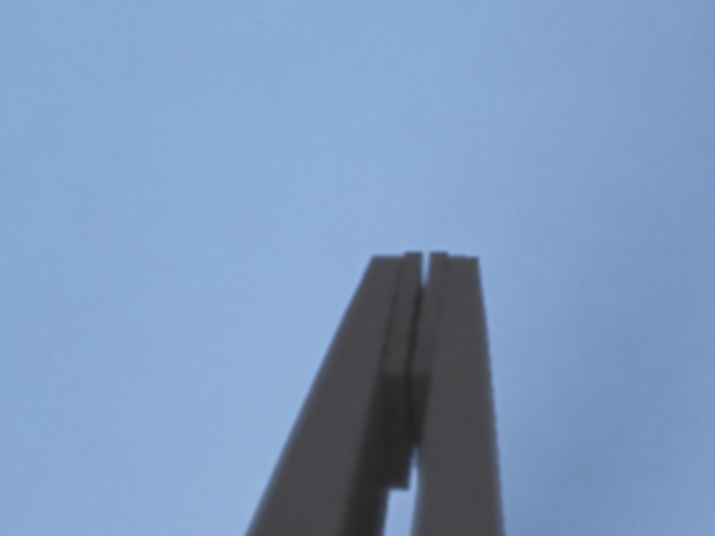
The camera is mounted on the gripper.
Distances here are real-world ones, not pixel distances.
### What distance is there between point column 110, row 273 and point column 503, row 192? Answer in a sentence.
The 3D distance between point column 110, row 273 and point column 503, row 192 comes to 0.131m.

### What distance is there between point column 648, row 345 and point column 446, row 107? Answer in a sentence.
The 3D distance between point column 648, row 345 and point column 446, row 107 comes to 0.090m.

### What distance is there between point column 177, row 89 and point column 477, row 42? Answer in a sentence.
The 3D distance between point column 177, row 89 and point column 477, row 42 comes to 0.093m.

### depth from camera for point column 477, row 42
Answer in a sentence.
The camera depth at point column 477, row 42 is 0.286m.

